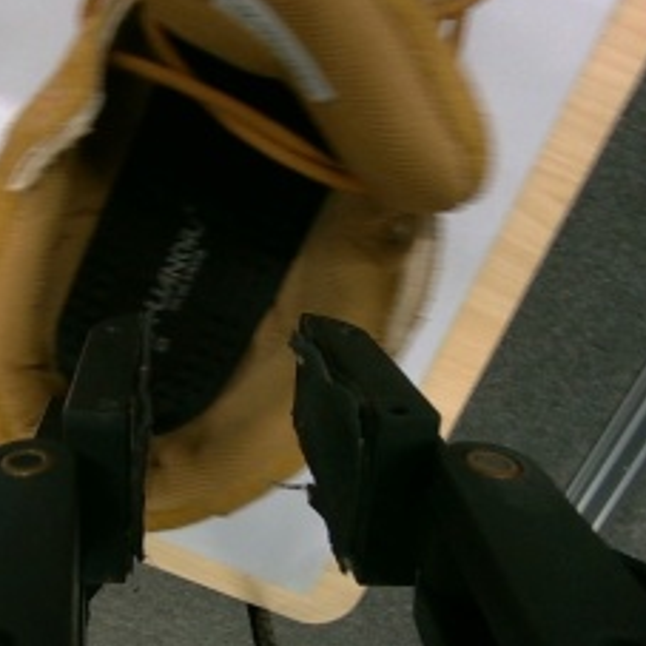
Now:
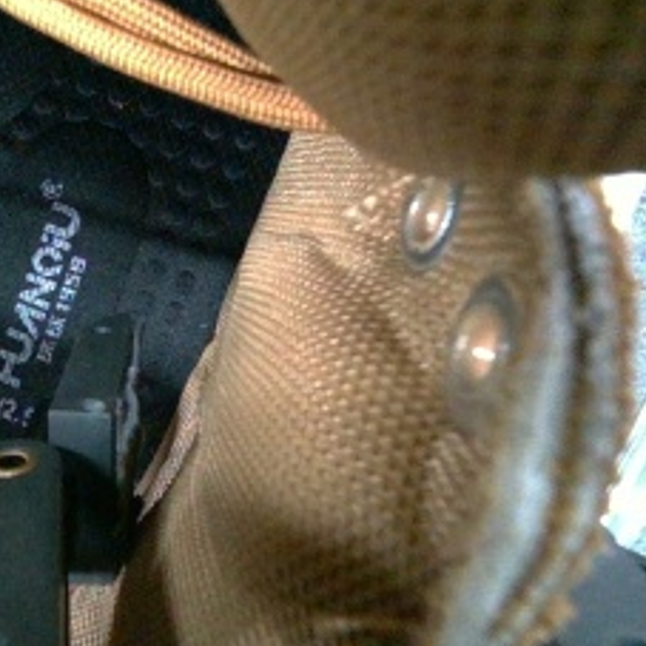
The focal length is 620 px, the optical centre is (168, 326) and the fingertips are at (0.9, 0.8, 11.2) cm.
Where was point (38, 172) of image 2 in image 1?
[178, 198]
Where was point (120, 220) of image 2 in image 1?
[229, 231]
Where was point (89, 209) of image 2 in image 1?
[210, 222]
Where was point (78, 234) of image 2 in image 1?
[203, 236]
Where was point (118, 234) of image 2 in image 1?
[227, 239]
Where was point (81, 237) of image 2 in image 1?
[204, 238]
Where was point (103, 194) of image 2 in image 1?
[215, 215]
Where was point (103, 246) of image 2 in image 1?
[218, 245]
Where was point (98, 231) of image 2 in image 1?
[215, 236]
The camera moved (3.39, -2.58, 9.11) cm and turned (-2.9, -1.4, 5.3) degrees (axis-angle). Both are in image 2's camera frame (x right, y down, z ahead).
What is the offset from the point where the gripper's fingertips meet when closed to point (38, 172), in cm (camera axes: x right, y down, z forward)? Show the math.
In image 1: (178, 198)
Lens distortion: small
Without the rotation = (178, 198) rotated by (2.9, 1.4, -5.3) degrees = (180, 164)
Parallax in x = 180 − 38 = 142 px
Pixels from centre = 180 − 168 = 12 px
Depth = (focal length × move right − pixels from centre × move ahead) / parallax = (620 × 3.39 − 12 × 9.11) / 142 = (2101.8 − 109.32) / 142 = 1992.48 / 142 = 14.0 cm
Right of the camera = (x − centre x) × depth / focal length = (38 − 168) × 14.0 / 620 = -2.9 cm
Down from the camera = (y − centre y) × depth / focal length = (172 − 326) × 14.0 / 620 = -3.5 cm
Offset = (right, down, depth) − fingertips = (-2.9, -3.5, 14.0) − (0.9, 0.8, 11.2) = (-3.8, -4.3, 2.8) cm
Would the fingertips close on that exact spot? no
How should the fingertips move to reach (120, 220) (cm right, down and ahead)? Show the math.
In image 1: (229, 231)
Lens distortion: small
Without the rotation = (229, 231) rotated by (2.9, 1.4, -5.3) degrees = (234, 192)
Parallax in x = 234 − 120 = 114 px
Pixels from centre = 234 − 168 = 66 px
Depth = (focal length × move right − pixels from centre × move ahead) / parallax = (620 × 3.39 − 66 × 9.11) / 114 = (2101.8 − 601.26) / 114 = 1500.54 / 114 = 13.2 cm
Right of the camera = (x − centre x) × depth / focal length = (120 − 168) × 13.2 / 620 = -1.0 cm
Down from the camera = (y − centre y) × depth / focal length = (220 − 326) × 13.2 / 620 = -2.3 cm
Offset = (right, down, depth) − fingertips = (-1.0, -2.3, 13.2) − (0.9, 0.8, 11.2) = (-1.9, -3.1, 2.0) cm
Would the fingertips close on that exact spot? no
